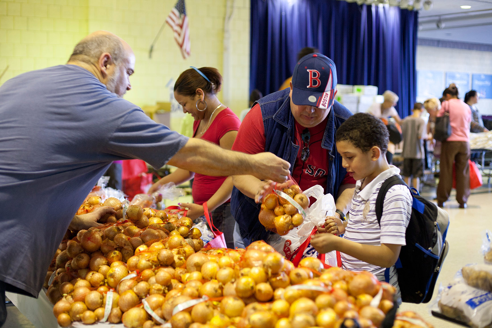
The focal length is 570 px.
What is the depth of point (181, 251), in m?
1.976
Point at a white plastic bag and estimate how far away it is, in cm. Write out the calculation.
Position in the image: (306, 227)
Endpoints: (287, 257), (328, 194)
Size in the image = √((328 - 287)² + (257 - 194)²) = 75 px
Physical size ≈ 30.1 cm
Distance = focal length × physical size / size in the image = 570 × 30.1 / 75 = 228.8 cm
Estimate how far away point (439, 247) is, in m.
2.051
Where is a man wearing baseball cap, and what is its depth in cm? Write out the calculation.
Position in the image: (294, 142)
Endpoints: (244, 246), (329, 60)
Size in the image = √((329 - 244)² + (246 - 60)²) = 205 px
Physical size ≈ 85.0 cm
Distance = focal length × physical size / size in the image = 570 × 85.0 / 205 = 236.3 cm
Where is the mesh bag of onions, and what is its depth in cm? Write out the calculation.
Position in the image: (283, 207)
Endpoints: (269, 230), (297, 184)
Size in the image = √((297 - 269)² + (230 - 184)²) = 54 px
Physical size ≈ 19.3 cm
Distance = focal length × physical size / size in the image = 570 × 19.3 / 54 = 203.7 cm
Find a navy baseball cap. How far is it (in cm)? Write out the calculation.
Position in the image: (314, 81)
Endpoints: (312, 105), (317, 53)
Size in the image = √((317 - 312)² + (105 - 53)²) = 52 px
Physical size ≈ 20.0 cm
Distance = focal length × physical size / size in the image = 570 × 20.0 / 52 = 219.2 cm
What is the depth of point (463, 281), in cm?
178.2
